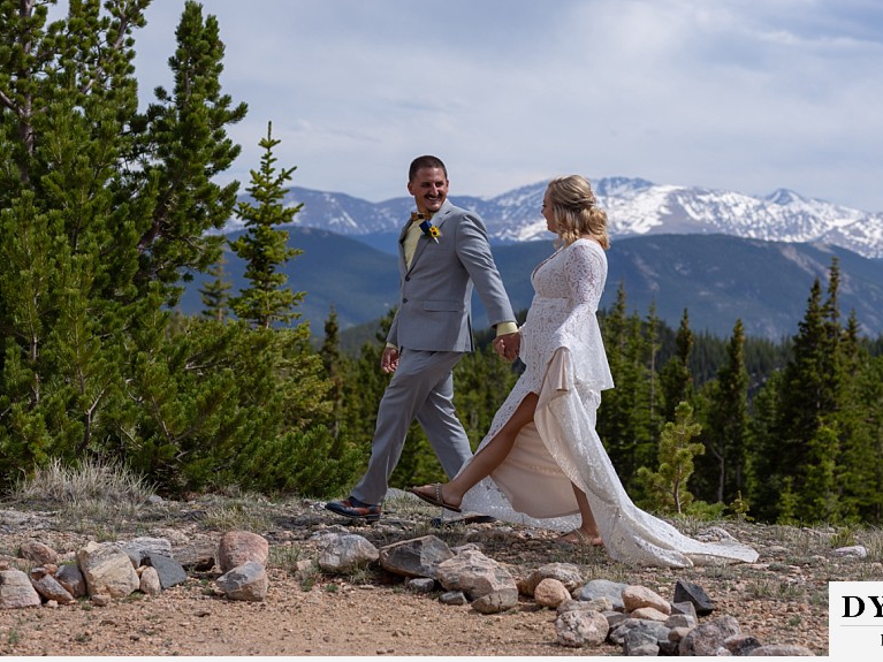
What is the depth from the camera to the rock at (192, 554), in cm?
720.7
